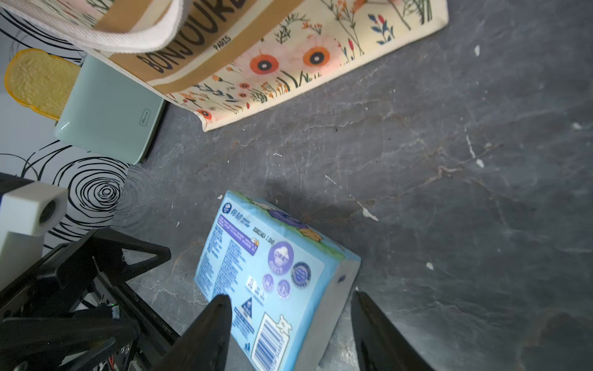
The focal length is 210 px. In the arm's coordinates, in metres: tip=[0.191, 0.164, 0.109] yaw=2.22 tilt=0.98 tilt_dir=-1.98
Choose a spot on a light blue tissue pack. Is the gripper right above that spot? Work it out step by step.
Light blue tissue pack: at (285, 273)
Where the gripper would land: (363, 287)
Gap right in the picture ≈ -0.034 m
Gap up in the picture ≈ 0.010 m
Picture right, in the arm's axes = (cos(yaw), sin(yaw)) = (cos(2.22), sin(2.22)) = (-0.605, 0.797)
Picture up, in the arm's axes = (-sin(yaw), cos(yaw)) = (-0.797, -0.605)
Move = gap right * picture right + gap up * picture up = -0.034 * (-0.605, 0.797) + 0.010 * (-0.797, -0.605) = (0.013, -0.033) m
Goal = tip + move = (0.191, 0.164) + (0.013, -0.033) = (0.204, 0.131) m
Length of the move = sqrt(0.013^2 + (-0.033)^2) = 0.035 m
Lined up (within 0.02 m)? 0.035 >= 0.02, so no
